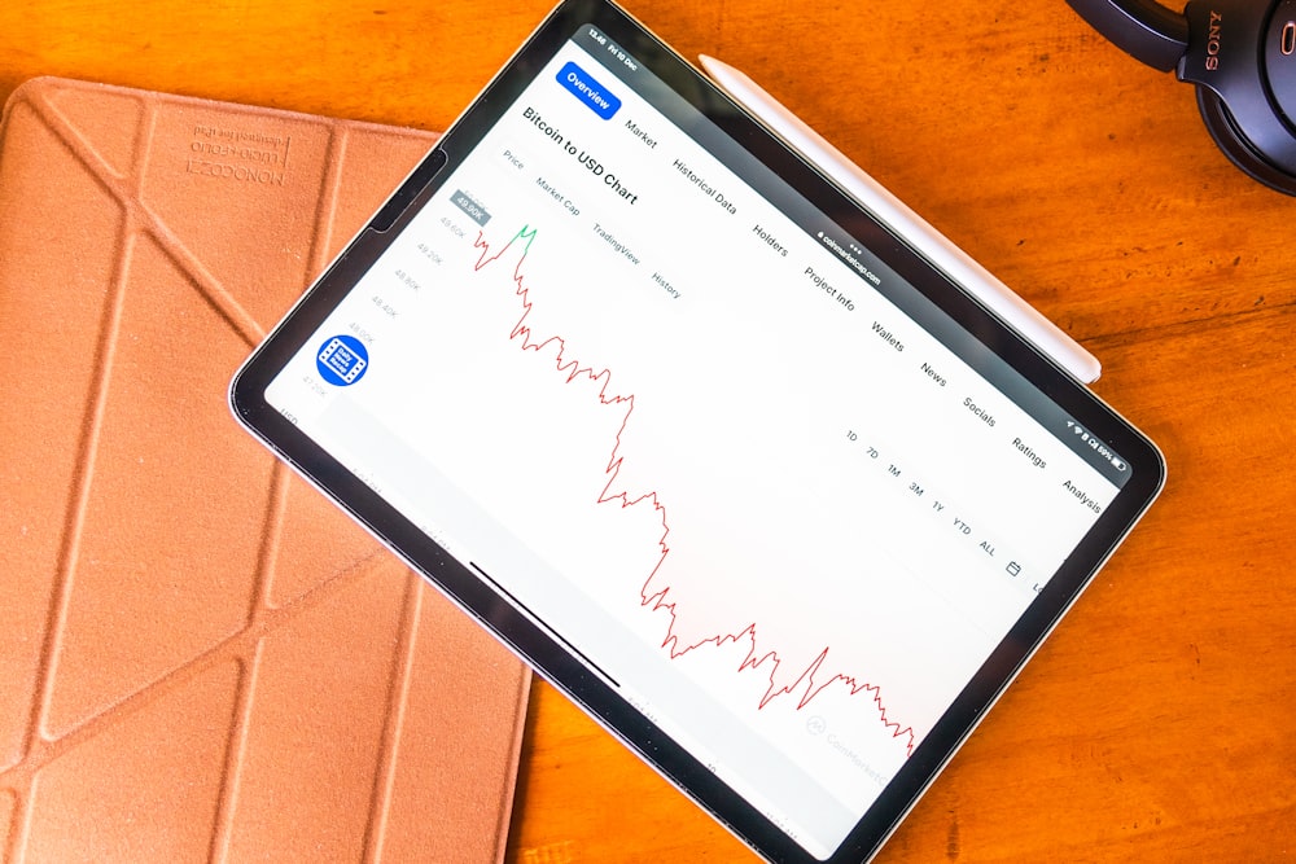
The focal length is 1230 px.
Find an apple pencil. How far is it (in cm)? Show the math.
Position in the image: (905, 222)
Endpoints: (703, 55), (1095, 377)
Apparent span = sqrt((1095 - 703)**2 + (377 - 55)**2) = 507 px
True span ~ 16.4 cm
Depth = focal length * true span / apparent span = 1230 * 16.4 / 507 = 39.8 cm
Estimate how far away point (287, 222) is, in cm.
42.7
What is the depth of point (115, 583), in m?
0.419
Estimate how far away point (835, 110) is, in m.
0.433
